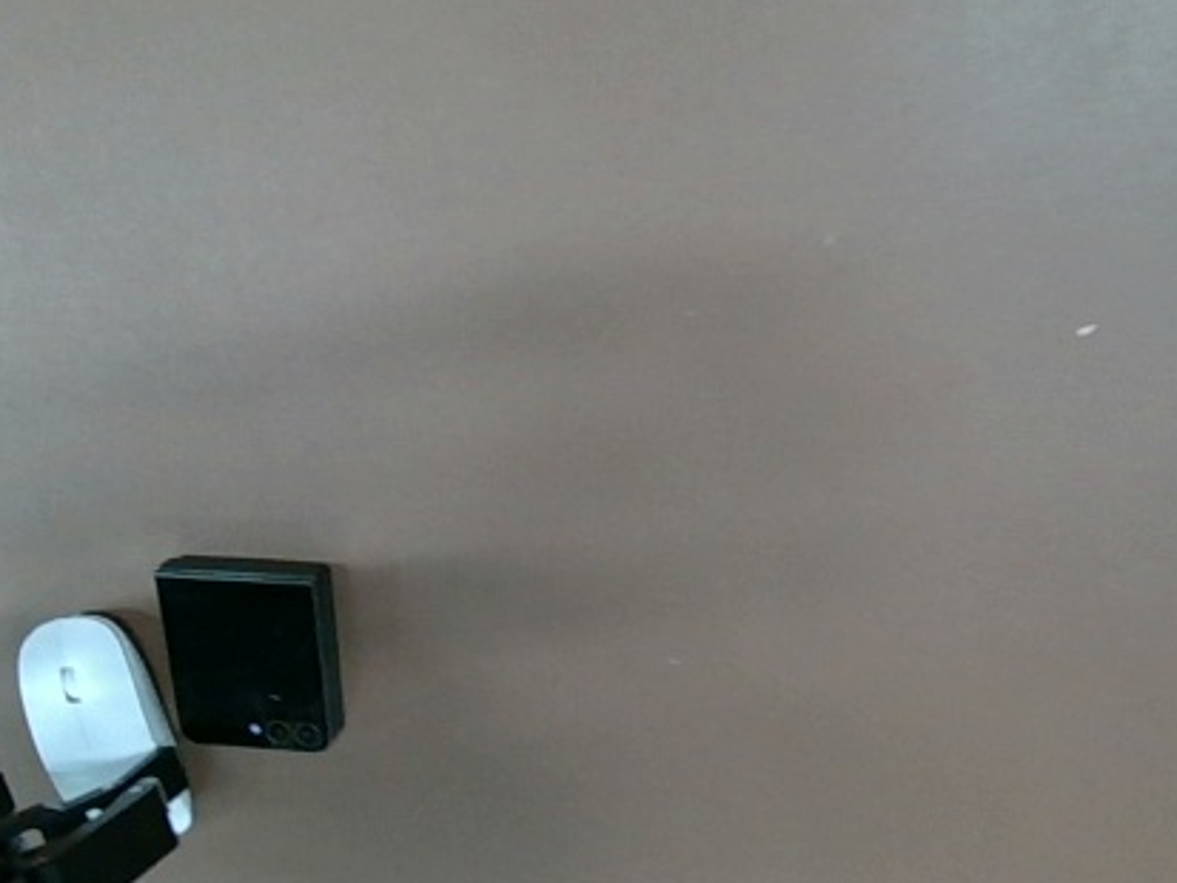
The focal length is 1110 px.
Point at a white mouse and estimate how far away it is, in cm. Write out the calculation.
Pixel: (95, 707)
Edge pixels: (28, 723), (150, 674)
Apparent size = sqrt((150 - 28)^2 + (723 - 674)^2) = 131 px
Physical size ≈ 5.4 cm
Distance = focal length * physical size / apparent size = 1110 * 5.4 / 131 = 45.8 cm
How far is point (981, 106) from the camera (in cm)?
37.9
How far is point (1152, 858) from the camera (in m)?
0.465
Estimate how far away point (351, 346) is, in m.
0.434
